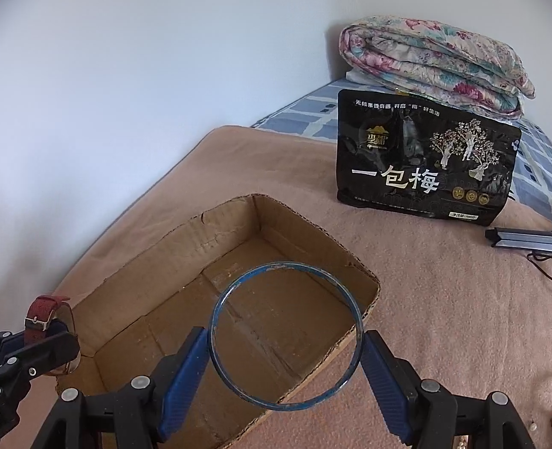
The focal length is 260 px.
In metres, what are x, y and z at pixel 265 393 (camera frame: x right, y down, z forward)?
(-0.009, 0.133, 0.177)

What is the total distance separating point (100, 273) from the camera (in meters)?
0.295

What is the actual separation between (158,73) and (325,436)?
535 millimetres

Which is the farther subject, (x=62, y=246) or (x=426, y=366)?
(x=62, y=246)

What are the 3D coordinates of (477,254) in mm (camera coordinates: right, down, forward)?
(251, 28, 255)

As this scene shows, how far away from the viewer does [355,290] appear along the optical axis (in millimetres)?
204

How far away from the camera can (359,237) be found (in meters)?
0.295

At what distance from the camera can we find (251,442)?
151 mm

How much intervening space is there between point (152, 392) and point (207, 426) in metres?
0.141

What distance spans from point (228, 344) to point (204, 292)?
0.065m

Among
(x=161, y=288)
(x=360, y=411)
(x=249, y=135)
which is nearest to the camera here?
(x=360, y=411)

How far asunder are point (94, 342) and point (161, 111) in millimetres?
377

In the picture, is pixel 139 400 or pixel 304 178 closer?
pixel 139 400

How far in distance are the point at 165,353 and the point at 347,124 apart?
30.6 centimetres

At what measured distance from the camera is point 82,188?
1.044ft

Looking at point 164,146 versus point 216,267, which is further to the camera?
point 164,146

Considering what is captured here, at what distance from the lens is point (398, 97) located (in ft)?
0.794

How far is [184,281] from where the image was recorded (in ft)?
0.857

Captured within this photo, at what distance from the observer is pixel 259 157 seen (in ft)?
1.460

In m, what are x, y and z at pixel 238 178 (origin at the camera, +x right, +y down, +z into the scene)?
(-0.059, -0.073, 0.406)

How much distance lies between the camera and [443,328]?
7.85 inches

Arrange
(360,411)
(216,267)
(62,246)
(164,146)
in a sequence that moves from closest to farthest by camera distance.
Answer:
1. (360,411)
2. (216,267)
3. (62,246)
4. (164,146)

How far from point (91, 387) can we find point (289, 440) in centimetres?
19.0
